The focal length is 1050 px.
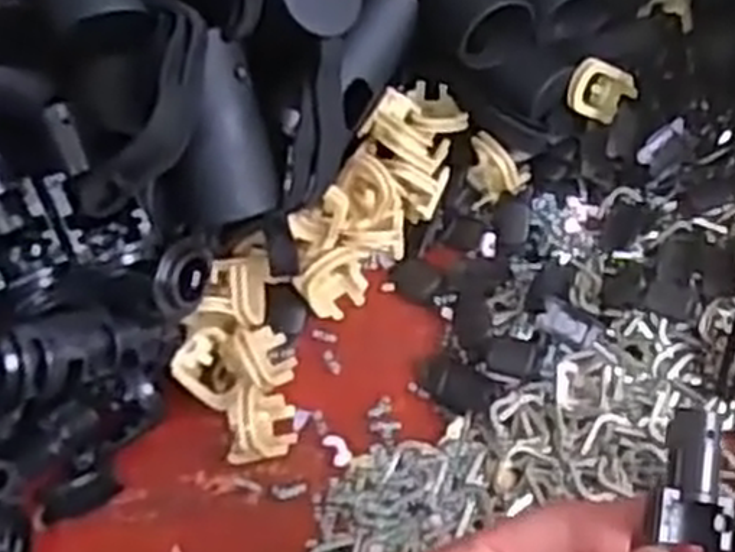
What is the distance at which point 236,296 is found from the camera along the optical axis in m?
0.383

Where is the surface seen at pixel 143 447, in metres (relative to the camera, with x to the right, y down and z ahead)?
(-0.071, 0.056, 0.384)

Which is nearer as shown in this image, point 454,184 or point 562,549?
point 562,549

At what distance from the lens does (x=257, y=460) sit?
1.220ft

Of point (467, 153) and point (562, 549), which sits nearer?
point (562, 549)

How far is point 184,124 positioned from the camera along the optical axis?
1.089ft

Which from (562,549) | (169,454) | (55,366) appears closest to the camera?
(562,549)

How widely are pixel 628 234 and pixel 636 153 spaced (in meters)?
0.031

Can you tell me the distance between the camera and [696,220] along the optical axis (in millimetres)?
362

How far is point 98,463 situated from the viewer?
14.95 inches

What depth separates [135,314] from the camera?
1.210 feet

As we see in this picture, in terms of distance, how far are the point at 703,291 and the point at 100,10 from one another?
210 mm

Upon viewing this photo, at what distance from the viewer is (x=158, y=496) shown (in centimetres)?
37.9

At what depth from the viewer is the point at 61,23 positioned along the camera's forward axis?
328mm

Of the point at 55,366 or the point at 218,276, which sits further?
the point at 218,276

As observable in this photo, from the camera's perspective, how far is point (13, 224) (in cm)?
36.3

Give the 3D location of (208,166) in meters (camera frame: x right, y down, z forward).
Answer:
(-0.048, -0.035, 0.350)

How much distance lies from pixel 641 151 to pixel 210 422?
6.94 inches

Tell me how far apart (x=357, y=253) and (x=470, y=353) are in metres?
0.055

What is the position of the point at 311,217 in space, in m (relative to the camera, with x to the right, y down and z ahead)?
(-0.018, -0.021, 0.389)

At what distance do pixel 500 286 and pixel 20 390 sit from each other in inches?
6.04

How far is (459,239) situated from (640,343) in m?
0.078

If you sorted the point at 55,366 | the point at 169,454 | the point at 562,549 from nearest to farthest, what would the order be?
the point at 562,549 < the point at 55,366 < the point at 169,454
